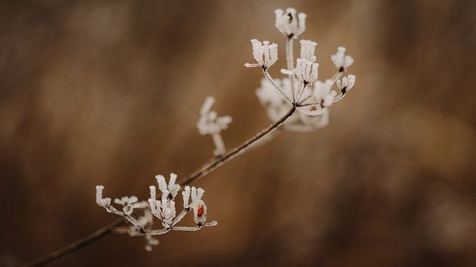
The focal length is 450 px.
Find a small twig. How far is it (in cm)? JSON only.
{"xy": [276, 86], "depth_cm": 11.4}
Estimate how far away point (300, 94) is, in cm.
11.5
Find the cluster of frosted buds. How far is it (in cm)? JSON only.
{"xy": [307, 77], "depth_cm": 11.4}
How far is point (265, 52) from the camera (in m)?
0.116
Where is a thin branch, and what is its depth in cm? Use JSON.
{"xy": [290, 63], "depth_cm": 12.1}
